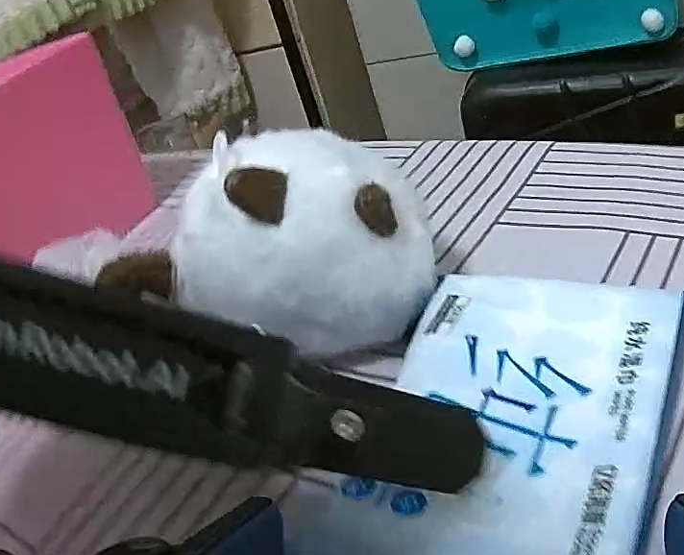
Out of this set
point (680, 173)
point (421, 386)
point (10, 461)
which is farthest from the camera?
point (680, 173)

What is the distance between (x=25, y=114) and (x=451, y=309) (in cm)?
24.3

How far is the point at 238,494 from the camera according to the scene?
0.191m

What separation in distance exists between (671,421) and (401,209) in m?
0.099

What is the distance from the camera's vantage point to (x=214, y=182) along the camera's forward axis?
8.30 inches

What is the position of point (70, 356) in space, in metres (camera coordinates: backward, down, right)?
(-0.084, 0.009, -0.034)

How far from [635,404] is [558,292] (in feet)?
0.158

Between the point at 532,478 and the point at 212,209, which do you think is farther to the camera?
the point at 212,209

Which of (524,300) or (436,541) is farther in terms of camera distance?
(524,300)

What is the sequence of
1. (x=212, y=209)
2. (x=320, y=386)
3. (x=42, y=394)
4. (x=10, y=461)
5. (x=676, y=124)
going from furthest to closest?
(x=676, y=124) > (x=10, y=461) > (x=212, y=209) > (x=320, y=386) > (x=42, y=394)

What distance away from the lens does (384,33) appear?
1.019 meters

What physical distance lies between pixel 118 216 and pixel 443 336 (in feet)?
0.806

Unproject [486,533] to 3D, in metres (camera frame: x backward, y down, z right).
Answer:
(-0.139, 0.053, 0.029)

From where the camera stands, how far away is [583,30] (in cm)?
74.5

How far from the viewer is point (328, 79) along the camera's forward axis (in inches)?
49.80

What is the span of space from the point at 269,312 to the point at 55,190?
7.69 inches

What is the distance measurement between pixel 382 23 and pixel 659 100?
45.4 cm

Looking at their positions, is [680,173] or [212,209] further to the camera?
[680,173]

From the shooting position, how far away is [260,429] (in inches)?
3.76

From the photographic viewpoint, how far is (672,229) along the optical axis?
0.764 feet

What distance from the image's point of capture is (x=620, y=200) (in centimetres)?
25.8

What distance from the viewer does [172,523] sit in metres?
0.189

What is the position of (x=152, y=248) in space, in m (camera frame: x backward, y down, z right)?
(-0.357, -0.016, -0.097)
